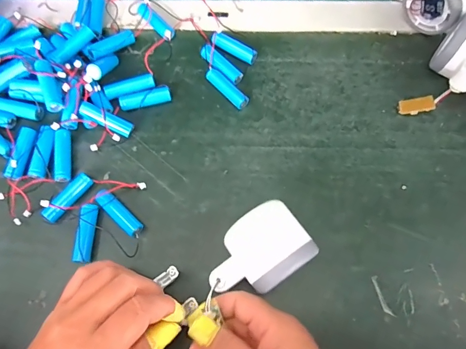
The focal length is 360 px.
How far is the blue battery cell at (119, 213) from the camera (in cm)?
32.1
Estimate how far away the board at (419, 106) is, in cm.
35.7
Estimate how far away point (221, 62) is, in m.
0.364
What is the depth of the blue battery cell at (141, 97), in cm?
36.4
